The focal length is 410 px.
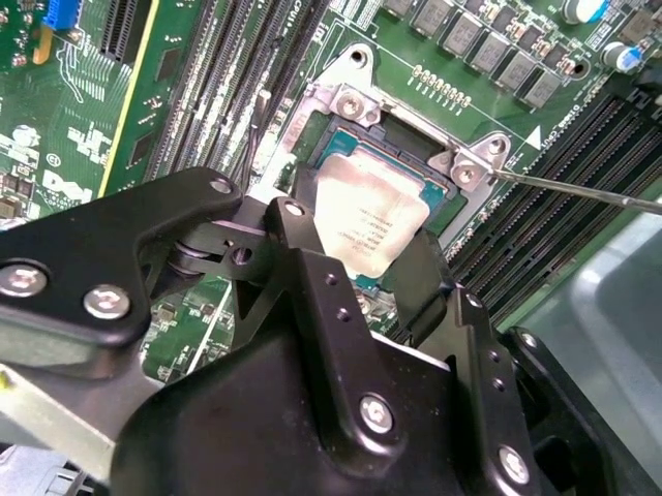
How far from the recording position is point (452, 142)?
0.139 m

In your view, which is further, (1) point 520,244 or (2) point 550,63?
(1) point 520,244

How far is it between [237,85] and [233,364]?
0.329 ft

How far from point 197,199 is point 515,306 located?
141 mm

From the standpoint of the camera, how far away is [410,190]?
0.143 metres

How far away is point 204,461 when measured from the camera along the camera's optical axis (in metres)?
0.052

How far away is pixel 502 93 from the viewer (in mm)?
134

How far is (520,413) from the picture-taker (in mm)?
83

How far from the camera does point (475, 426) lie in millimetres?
75

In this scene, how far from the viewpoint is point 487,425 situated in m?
0.075

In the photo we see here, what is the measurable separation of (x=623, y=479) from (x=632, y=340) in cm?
7.1

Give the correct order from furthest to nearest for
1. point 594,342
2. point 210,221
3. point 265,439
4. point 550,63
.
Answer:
point 594,342 > point 550,63 > point 210,221 > point 265,439

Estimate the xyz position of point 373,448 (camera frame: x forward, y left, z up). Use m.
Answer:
(0.059, -0.006, -0.030)

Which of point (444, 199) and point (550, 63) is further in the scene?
point (444, 199)

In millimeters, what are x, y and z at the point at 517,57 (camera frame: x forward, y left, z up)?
(123, -57, 57)

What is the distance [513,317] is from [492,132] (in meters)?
0.084

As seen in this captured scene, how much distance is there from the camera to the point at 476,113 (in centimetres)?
13.7

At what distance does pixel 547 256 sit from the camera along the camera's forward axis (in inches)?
6.41

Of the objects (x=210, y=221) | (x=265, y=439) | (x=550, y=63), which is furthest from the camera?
(x=550, y=63)

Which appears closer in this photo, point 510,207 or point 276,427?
point 276,427

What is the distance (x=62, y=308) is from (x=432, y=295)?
9.7cm

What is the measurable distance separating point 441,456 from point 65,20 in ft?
0.511

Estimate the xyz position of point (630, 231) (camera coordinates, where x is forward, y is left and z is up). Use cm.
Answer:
(15.6, -11.5, 0.5)
